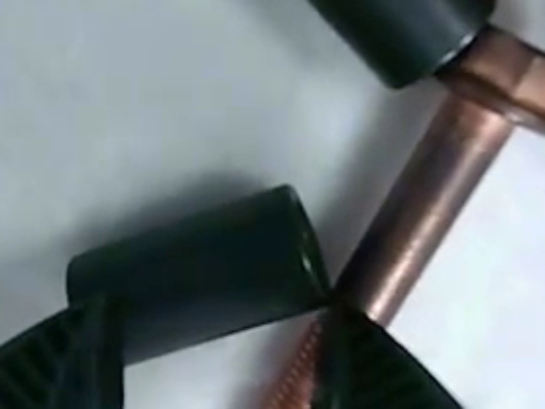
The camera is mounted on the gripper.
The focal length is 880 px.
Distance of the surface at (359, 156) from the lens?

5.3 in.

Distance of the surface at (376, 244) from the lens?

5.1 in.

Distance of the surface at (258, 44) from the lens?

5.1 in.

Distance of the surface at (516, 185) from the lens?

5.1 in.

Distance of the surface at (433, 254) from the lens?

5.1 in.

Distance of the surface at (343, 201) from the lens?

5.4 in.

